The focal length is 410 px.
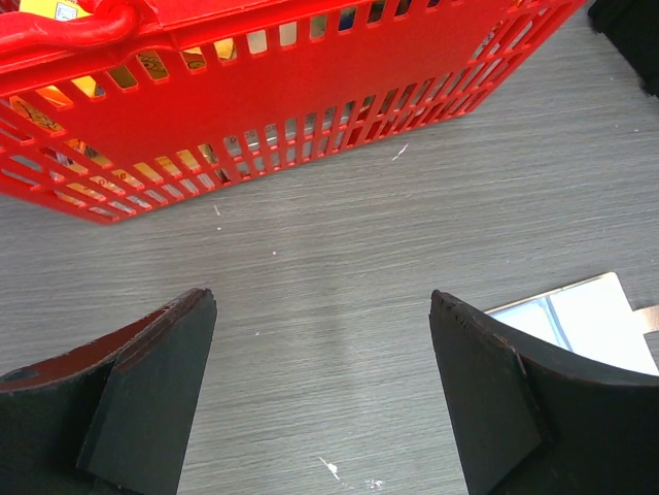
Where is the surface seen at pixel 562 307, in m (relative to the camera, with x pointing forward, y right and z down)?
(0.364, 0.211, 0.053)

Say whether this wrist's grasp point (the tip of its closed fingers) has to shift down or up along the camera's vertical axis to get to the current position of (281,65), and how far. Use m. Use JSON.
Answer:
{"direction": "up", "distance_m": 0.116}

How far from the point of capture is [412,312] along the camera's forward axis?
0.361 m

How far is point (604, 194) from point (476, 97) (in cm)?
16.8

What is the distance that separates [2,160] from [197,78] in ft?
0.368

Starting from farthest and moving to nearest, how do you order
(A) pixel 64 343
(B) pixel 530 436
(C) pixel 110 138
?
(A) pixel 64 343 > (C) pixel 110 138 > (B) pixel 530 436

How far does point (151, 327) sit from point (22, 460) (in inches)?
1.83

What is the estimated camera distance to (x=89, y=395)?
70 mm

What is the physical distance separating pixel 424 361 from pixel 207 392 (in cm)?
18.7

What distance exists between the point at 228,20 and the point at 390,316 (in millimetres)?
268

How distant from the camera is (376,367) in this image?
34.8cm

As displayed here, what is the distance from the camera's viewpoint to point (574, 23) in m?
0.447

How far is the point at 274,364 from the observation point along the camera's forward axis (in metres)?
0.344

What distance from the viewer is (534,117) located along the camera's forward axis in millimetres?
416

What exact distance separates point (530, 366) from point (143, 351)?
8.2cm

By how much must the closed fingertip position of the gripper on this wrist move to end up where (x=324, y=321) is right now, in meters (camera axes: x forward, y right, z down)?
(0.206, -0.002, 0.044)

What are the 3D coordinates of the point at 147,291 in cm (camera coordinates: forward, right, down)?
(35.2, -16.0, 3.6)

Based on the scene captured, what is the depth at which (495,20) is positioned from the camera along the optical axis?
0.244m

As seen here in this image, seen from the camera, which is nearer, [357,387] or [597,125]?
[357,387]

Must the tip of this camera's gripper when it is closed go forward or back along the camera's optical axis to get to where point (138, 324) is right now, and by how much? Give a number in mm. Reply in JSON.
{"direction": "back", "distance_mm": 42}

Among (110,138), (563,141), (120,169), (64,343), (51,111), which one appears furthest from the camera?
(563,141)

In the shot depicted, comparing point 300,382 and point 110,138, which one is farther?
point 300,382

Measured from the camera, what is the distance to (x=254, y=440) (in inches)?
12.96

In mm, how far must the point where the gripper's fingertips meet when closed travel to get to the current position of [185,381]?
54

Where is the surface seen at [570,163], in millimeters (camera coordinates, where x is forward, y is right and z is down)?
(406, 244, -87)

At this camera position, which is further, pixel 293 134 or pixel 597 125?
pixel 597 125

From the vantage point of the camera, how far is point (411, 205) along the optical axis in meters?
0.385
